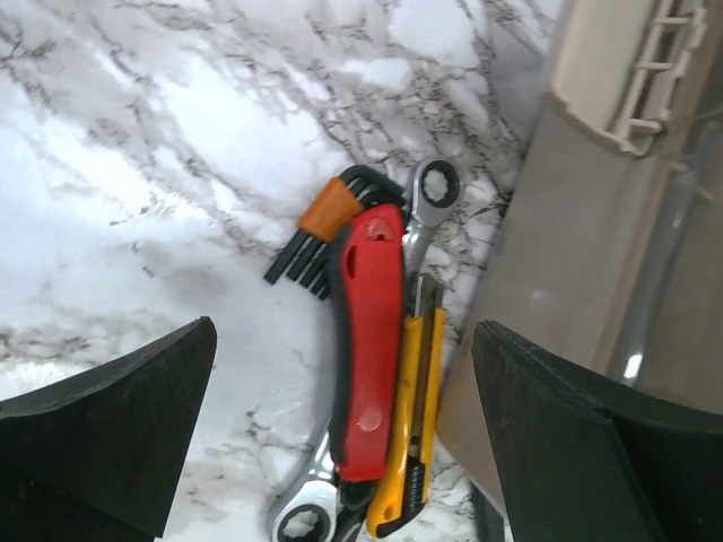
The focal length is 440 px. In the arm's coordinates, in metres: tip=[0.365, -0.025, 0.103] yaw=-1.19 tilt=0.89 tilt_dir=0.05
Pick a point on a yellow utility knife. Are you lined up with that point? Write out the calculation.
Yellow utility knife: pixel (400, 497)
Going straight down, the gripper lands at: (290, 306)
Error right in the picture ≈ 0.055 m
Error up in the picture ≈ -0.105 m
Picture right, in the arm's axes = (cos(yaw), sin(yaw)) = (cos(-1.19), sin(-1.19)) = (0.372, -0.928)
Picture up, in the arm's axes = (-sin(yaw), cos(yaw)) = (0.928, 0.372)
Move = error right * picture right + error up * picture up = 0.055 * (0.372, -0.928) + (-0.105) * (0.928, 0.372) = (-0.077, -0.090) m
New position = tip + move = (0.365, -0.025) + (-0.077, -0.090) = (0.288, -0.115) m
Distance to move = sqrt((-0.077)^2 + (-0.090)^2) = 0.118 m
Lined up (within 0.02 m)? 0.118 >= 0.02, so no
